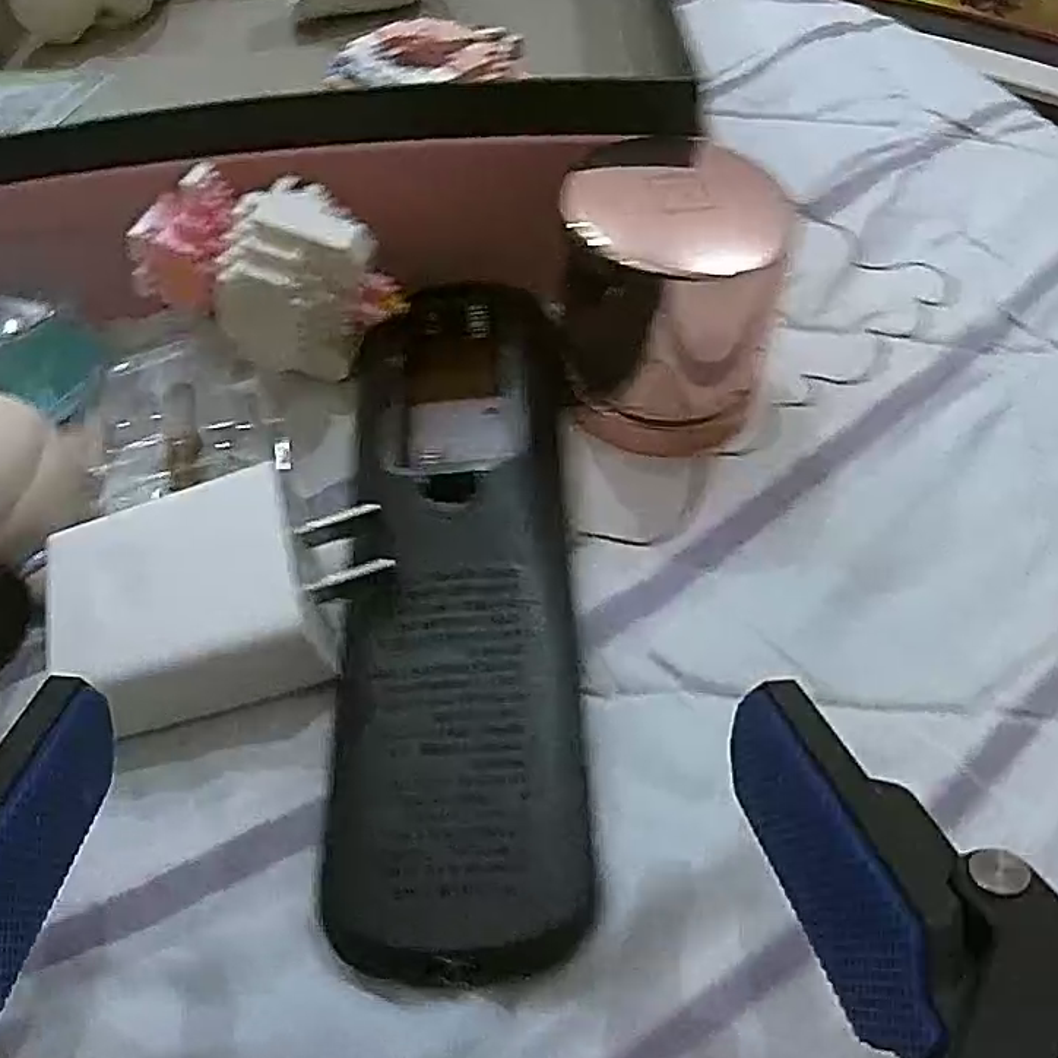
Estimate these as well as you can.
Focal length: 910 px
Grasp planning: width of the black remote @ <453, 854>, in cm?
Roughly 4.0 centimetres.
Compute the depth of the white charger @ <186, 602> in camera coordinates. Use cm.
Roughly 14.9 centimetres.
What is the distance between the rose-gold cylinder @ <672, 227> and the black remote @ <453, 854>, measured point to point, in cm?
Roughly 11.4 centimetres.
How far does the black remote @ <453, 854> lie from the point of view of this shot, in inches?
Roughly 5.1 inches.
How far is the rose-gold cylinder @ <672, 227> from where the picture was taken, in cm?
Roughly 15.6 centimetres.
